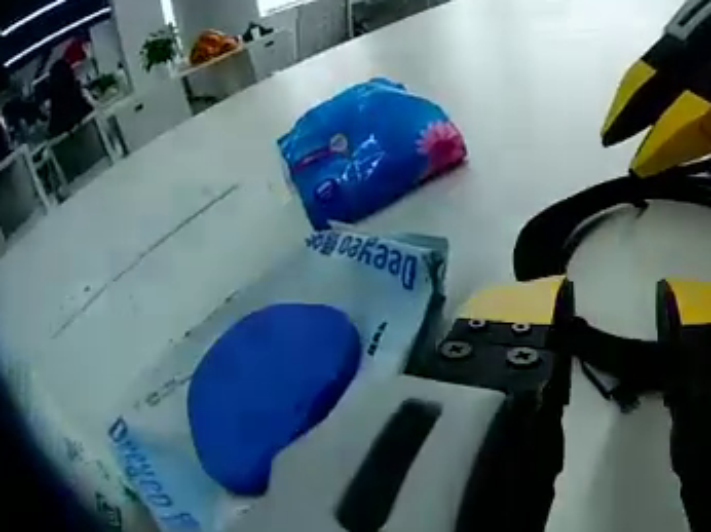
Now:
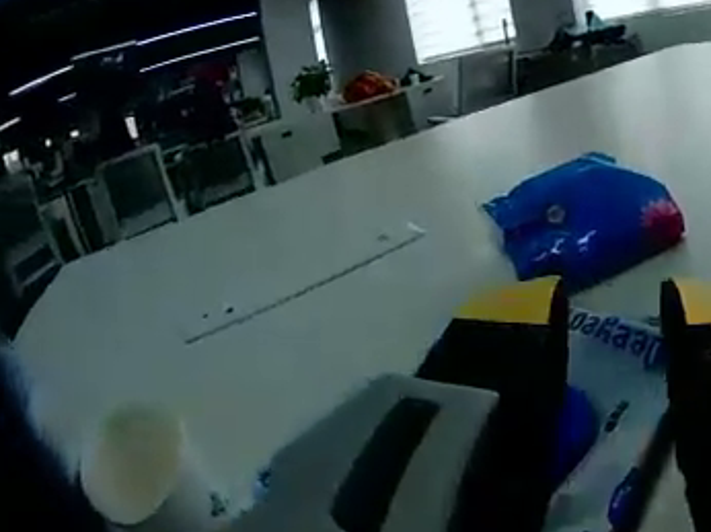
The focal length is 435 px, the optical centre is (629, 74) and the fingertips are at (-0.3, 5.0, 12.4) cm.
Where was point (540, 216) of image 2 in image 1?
[324, 146]
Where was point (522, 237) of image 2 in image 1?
[310, 168]
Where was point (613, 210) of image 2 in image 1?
[393, 136]
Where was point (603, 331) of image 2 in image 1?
[364, 253]
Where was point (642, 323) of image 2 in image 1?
[399, 242]
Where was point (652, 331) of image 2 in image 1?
[406, 249]
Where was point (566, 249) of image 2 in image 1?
[349, 178]
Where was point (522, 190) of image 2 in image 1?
[308, 119]
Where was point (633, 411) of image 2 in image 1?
[391, 331]
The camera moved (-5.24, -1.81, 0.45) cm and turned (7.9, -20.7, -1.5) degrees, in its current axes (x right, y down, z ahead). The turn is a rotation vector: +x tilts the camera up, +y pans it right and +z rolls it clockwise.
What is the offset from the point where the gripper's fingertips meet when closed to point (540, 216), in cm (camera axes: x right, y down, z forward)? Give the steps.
Same point in image 1: (324, 146)
Lens distortion: too large to triangulate
Depth by eye ≈ 29.2 cm
Right of the camera ≈ -6.3 cm
Down from the camera ≈ 10.1 cm
Offset = (right, down, depth) − fingertips = (-6.3, 10.1, 29.2) − (-0.3, 5.0, 12.4) = (-6.0, 5.1, 16.8) cm
Would closing now pinch that exact spot? no
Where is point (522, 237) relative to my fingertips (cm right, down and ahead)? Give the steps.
Same point in image 1: (310, 168)
Lens distortion: significant, but it mostly cancels in the depth
With the camera's turn undone = (310, 168) rotated by (-7.9, 20.7, 1.5) degrees = (499, 206)
Parallax in y = 206 − 237 = -31 px
Pixels from centre = 206 − 74 = 132 px
Depth = (focal length × move down − pixels from centre × move ahead) / parallax = (435 × (-1.81) − 132 × 0.45) / (-31) = (-787.35 − 59.4) / (-31) = -846.75 / (-31) = 27.3 cm
Right of the camera ≈ -7.2 cm
Down from the camera ≈ 11.0 cm
Offset = (right, down, depth) − fingertips = (-7.2, 11.0, 27.3) − (-0.3, 5.0, 12.4) = (-6.9, 6.0, 14.9) cm
Would closing now pinch that exact spot? no
